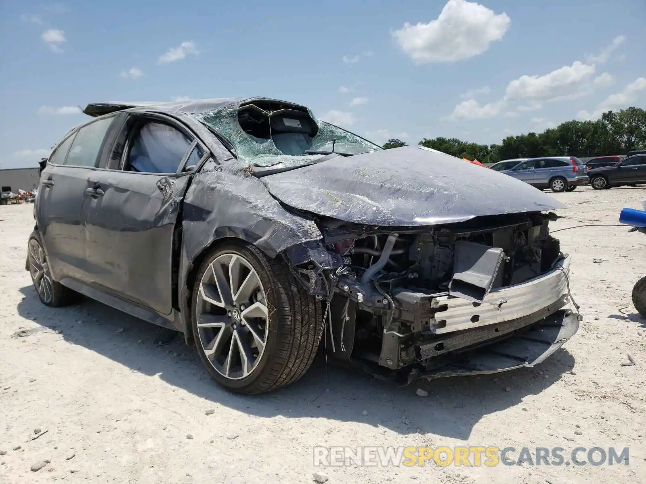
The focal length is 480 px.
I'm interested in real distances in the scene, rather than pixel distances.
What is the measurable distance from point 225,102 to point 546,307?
268 centimetres

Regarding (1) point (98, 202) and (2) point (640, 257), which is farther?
(2) point (640, 257)

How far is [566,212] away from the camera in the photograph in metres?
11.3

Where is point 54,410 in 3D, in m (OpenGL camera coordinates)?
(-1.54, -0.97, -2.73)

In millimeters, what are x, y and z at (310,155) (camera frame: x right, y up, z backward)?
(-94, 638, -3525)

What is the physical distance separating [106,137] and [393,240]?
2713 millimetres

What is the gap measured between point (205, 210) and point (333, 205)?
82cm

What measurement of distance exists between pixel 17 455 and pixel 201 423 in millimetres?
862

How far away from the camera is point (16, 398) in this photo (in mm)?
2891

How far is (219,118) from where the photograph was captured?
343 centimetres

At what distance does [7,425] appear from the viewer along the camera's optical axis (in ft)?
8.45

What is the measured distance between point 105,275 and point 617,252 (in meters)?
6.44

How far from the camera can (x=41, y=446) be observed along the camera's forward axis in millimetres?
2375

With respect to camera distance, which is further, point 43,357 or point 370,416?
point 43,357

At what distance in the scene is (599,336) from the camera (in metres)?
3.70

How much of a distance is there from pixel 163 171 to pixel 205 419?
176 cm

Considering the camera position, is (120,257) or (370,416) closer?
(370,416)

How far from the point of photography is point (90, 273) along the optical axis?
3.81m

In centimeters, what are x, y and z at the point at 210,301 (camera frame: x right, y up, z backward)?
(-69, -36, -290)

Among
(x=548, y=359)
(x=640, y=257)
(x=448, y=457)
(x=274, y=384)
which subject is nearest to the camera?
(x=448, y=457)

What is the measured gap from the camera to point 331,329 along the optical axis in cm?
270

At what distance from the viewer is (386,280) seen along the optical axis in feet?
8.25

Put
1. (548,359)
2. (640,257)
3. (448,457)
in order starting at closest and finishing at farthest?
(448,457)
(548,359)
(640,257)
